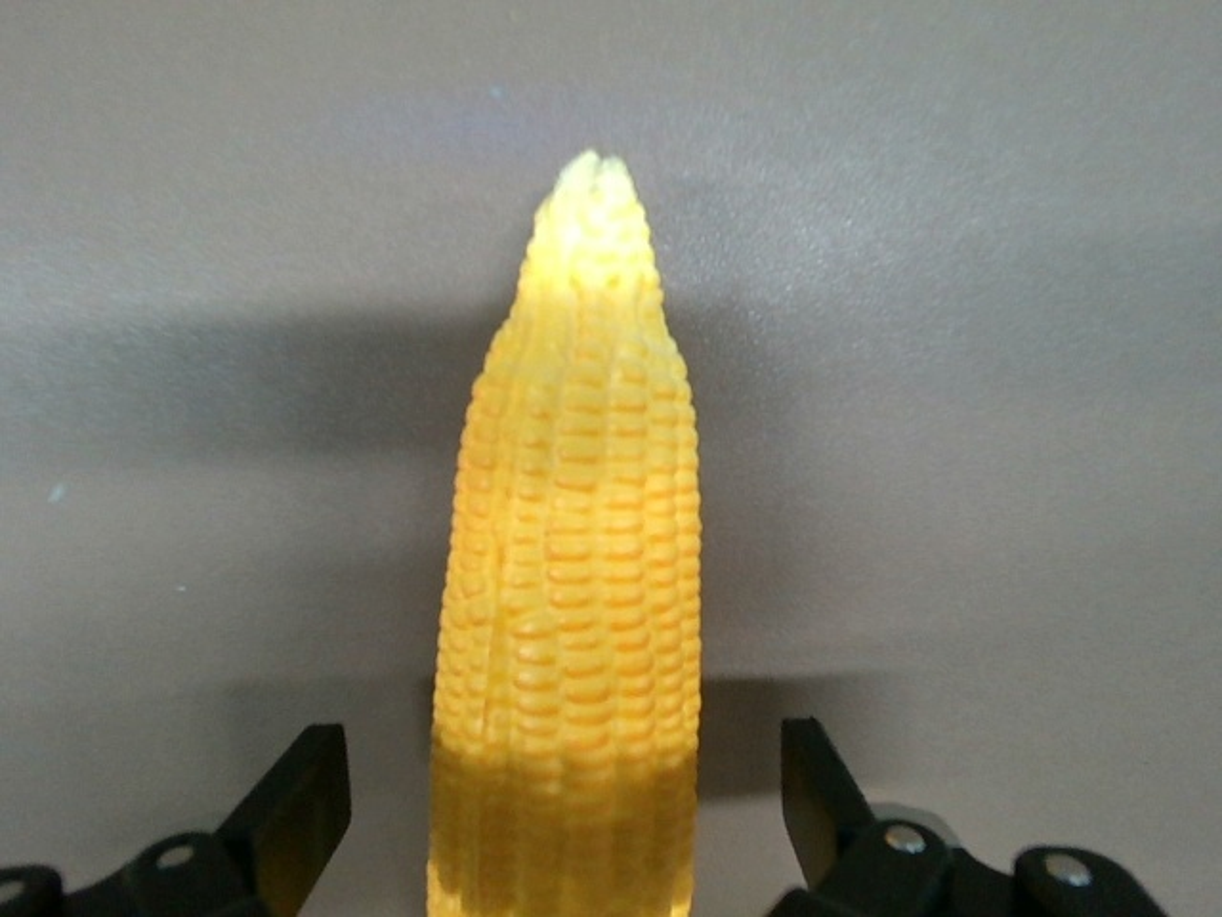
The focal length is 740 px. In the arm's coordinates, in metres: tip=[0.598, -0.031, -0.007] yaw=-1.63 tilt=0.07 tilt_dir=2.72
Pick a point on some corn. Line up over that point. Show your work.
Corn: pixel (566, 698)
Where the gripper would land: (567, 730)
Offset right in the picture ≈ 0.003 m
Offset up in the picture ≈ 0.029 m
Picture right, in the arm's axes = (cos(yaw), sin(yaw)) = (cos(-1.63), sin(-1.63)) = (-0.059, -0.998)
Picture up, in the arm's axes = (-sin(yaw), cos(yaw)) = (0.998, -0.059)
Move = offset right × picture right + offset up × picture up = 0.003 × (-0.059, -0.998) + 0.029 × (0.998, -0.059) = (0.029, -0.005) m
Target = tip + move = (0.598, -0.031) + (0.029, -0.005) = (0.627, -0.036) m
Distance to move = √(0.029² + (-0.005)²) = 0.029 m
Lined up before moving (within 0.02 m)? 0.029 ≥ 0.02, so no
